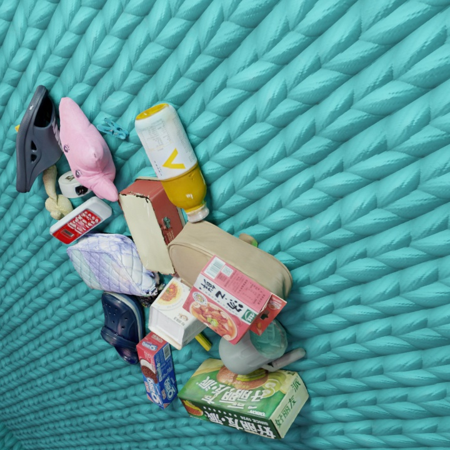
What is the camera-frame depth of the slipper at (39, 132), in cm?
108.6
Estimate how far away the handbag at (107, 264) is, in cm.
117.4
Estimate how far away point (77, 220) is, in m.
1.134
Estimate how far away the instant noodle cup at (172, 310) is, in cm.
104.9
